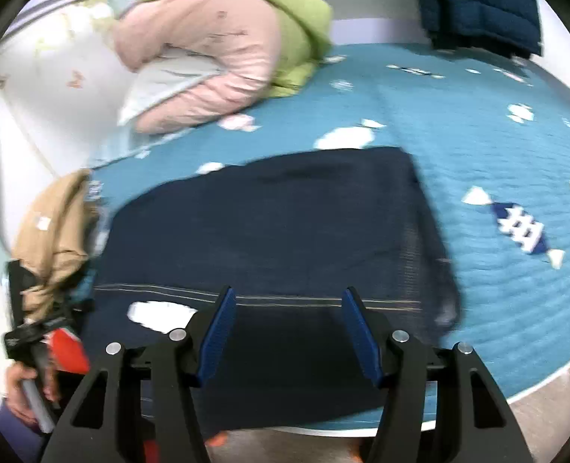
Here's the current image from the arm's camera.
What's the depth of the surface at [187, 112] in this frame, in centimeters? 48.6 cm
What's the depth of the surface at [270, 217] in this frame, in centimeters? 22.2 cm
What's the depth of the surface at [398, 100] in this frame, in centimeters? 36.0 cm
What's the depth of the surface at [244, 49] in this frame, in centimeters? 37.5 cm
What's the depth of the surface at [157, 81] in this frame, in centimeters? 44.5 cm
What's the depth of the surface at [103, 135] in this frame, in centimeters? 65.4 cm
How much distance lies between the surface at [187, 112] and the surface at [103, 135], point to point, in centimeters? 52.1 cm
